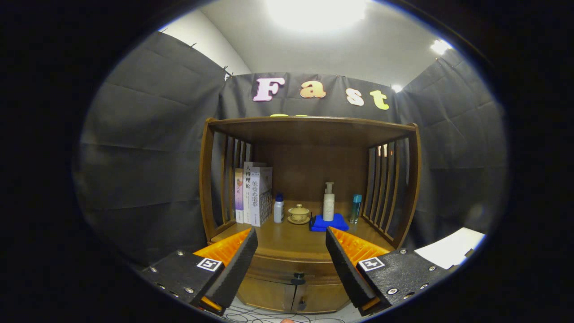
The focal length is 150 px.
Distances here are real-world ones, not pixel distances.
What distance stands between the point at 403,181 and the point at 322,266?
1.09 meters

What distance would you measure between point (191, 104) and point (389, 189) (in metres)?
1.31

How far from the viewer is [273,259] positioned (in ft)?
0.97

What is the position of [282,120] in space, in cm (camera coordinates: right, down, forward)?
(-1.9, -12.0, 31.3)

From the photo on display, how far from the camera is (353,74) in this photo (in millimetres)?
1733

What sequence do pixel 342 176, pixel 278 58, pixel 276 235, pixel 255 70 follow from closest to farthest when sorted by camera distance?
pixel 276 235, pixel 342 176, pixel 278 58, pixel 255 70

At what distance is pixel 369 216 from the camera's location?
513 mm

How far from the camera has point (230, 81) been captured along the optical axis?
3.759ft

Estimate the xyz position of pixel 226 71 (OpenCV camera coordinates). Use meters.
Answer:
(-0.715, -1.220, 1.161)

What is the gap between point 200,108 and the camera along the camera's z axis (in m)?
0.91

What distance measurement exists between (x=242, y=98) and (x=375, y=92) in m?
1.23

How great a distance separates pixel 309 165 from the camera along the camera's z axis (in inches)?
25.31

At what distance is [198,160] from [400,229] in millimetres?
1155

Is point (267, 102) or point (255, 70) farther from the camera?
point (255, 70)

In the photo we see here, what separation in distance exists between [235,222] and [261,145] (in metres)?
0.41

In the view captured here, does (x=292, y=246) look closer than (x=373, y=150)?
Yes

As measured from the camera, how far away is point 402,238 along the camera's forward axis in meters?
0.25

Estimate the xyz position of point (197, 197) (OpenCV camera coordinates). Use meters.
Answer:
(-0.638, 0.234, 0.847)

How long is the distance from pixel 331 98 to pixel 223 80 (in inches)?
43.25

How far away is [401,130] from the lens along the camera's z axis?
27.9 cm

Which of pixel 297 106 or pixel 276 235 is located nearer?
pixel 276 235

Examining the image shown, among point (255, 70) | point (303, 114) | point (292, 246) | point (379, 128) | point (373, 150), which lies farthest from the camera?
point (255, 70)

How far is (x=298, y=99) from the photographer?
107.4cm
